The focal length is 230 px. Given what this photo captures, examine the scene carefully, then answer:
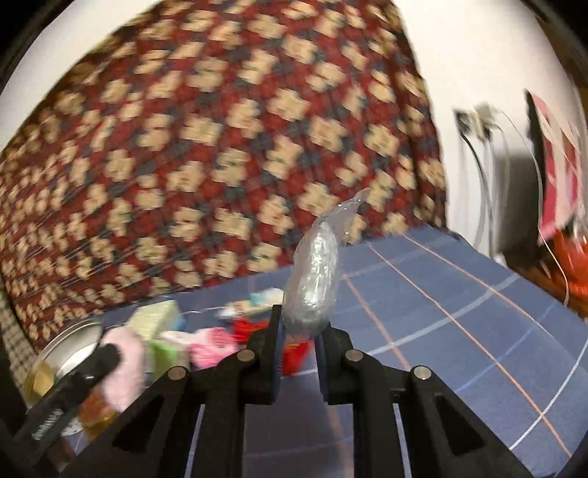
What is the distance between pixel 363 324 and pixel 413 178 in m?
0.39

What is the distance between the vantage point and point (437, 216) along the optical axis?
48.4 cm

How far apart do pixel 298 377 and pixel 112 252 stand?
0.50 metres

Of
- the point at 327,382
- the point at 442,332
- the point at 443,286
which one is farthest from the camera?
the point at 443,286

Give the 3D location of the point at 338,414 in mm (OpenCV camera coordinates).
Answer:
(39, 151, 170)

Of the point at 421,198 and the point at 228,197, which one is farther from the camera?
the point at 421,198

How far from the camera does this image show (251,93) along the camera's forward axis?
0.36m

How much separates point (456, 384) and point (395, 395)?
6.77 inches

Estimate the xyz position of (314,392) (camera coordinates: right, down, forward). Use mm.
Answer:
(18, 144, 201)

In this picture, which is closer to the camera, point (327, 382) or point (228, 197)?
point (327, 382)

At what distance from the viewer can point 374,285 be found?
35.5 cm

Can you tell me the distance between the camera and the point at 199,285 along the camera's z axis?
1.636 ft

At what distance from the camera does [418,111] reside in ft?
1.25

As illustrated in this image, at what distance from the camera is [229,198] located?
435 mm

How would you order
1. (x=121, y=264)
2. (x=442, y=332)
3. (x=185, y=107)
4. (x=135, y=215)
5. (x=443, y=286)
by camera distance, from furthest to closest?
(x=121, y=264), (x=135, y=215), (x=185, y=107), (x=443, y=286), (x=442, y=332)

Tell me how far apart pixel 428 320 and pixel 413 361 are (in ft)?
0.23

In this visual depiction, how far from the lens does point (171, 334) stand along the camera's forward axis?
264 millimetres

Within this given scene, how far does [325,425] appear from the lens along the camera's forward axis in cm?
16.2

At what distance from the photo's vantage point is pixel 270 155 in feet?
1.38

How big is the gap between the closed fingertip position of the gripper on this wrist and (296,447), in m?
0.14

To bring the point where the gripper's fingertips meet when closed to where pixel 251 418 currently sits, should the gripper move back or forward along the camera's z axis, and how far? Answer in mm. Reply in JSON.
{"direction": "forward", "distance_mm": 53}

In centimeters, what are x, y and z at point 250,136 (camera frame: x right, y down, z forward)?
(-9.0, -22.8, 39.6)

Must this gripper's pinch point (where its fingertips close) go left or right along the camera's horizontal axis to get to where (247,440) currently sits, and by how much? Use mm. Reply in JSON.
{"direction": "left", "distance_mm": 48}

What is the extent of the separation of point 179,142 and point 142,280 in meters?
0.33

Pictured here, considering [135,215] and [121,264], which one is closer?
[135,215]

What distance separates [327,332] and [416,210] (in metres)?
0.52

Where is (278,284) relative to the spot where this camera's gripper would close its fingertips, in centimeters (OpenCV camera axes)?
(-3.6, 2.4, 30.8)
